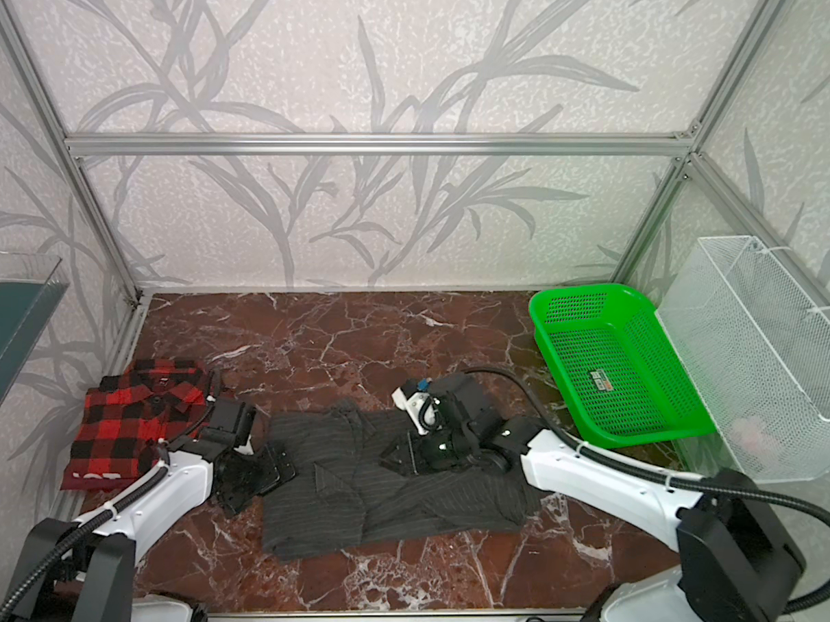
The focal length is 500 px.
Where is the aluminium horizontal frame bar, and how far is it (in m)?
(144, 142), 0.958 m
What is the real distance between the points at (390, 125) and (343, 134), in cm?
9.3
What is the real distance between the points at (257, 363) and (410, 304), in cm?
39.5
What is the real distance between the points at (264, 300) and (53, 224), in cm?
46.2
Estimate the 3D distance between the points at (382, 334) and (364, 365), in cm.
9.5
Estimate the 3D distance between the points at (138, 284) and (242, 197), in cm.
39.1
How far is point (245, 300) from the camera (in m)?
1.241
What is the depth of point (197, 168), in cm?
103.3
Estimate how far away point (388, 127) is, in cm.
97.6
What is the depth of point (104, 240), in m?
1.124
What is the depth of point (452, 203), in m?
1.111
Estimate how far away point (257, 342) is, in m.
1.149
